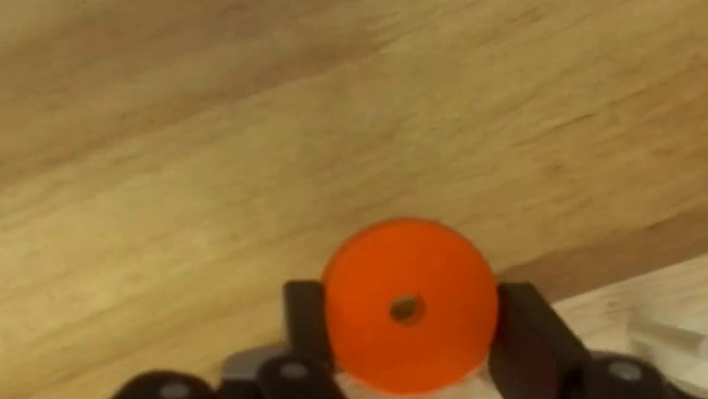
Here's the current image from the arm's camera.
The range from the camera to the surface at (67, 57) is 0.19 m.
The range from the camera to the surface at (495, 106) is 0.21 m.
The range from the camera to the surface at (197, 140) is 0.19 m.
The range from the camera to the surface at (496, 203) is 0.21 m.
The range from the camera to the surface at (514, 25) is 0.21 m.
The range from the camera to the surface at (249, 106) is 0.20 m.
